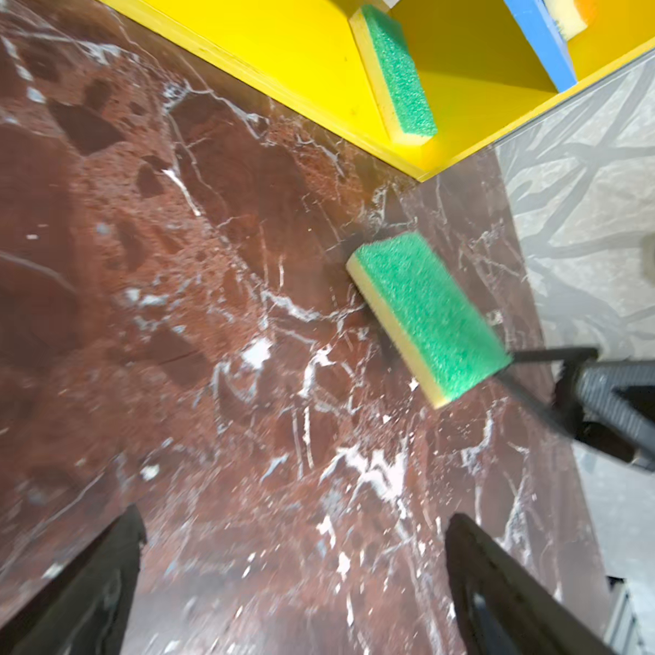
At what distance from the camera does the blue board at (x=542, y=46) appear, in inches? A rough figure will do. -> 10in
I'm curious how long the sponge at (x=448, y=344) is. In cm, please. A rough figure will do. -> 11cm
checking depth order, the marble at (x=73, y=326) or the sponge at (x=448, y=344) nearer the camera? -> the marble
